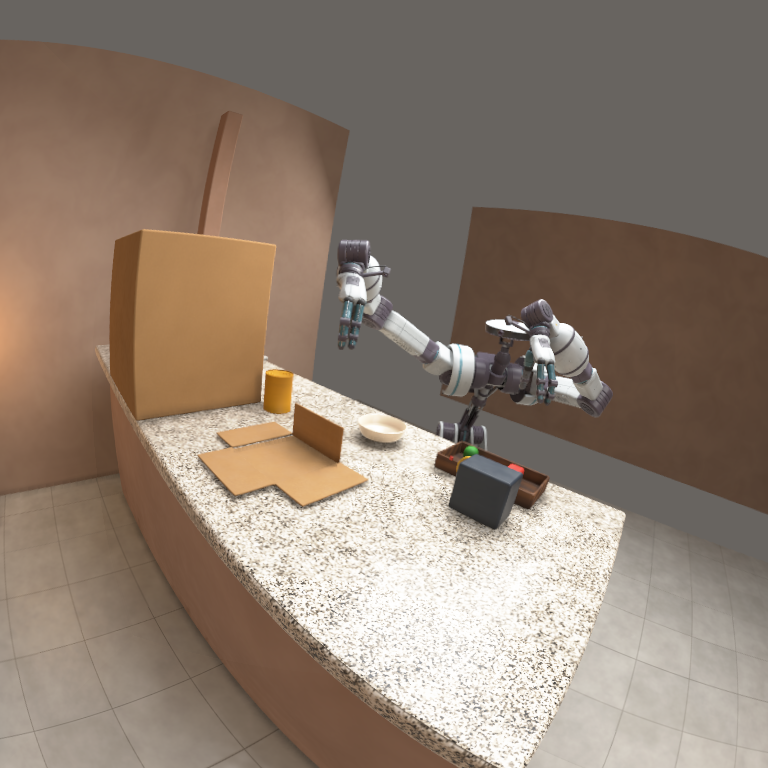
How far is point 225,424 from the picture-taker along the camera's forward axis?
1136mm

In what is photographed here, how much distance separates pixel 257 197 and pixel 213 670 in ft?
9.86

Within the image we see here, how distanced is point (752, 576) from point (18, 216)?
232.58 inches

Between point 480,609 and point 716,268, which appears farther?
point 716,268

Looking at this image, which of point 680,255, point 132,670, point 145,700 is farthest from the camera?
point 680,255

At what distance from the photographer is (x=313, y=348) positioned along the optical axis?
343.8 centimetres

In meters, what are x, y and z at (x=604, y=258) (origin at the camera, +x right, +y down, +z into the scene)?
(2.812, -1.601, 3.981)

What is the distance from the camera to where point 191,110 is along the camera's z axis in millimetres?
1858

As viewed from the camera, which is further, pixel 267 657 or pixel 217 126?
pixel 217 126

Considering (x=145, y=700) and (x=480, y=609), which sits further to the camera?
(x=145, y=700)

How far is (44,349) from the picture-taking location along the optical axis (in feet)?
5.41

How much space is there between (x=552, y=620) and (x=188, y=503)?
777 mm

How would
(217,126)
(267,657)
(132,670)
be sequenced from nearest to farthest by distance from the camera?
(267,657) < (132,670) < (217,126)

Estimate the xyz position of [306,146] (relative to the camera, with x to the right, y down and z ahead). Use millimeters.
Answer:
(-658, -2017, 2667)

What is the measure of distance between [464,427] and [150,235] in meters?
1.73

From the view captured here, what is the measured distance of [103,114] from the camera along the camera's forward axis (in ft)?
4.67

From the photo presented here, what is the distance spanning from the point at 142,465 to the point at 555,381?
1.63m

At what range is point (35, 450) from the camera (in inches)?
66.81

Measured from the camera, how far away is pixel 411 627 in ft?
1.65

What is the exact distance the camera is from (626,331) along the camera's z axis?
154.46 inches

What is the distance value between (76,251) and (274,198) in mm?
1577

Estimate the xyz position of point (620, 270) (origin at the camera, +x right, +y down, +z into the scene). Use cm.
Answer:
(297.1, -142.6, 386.8)

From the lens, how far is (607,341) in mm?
4103
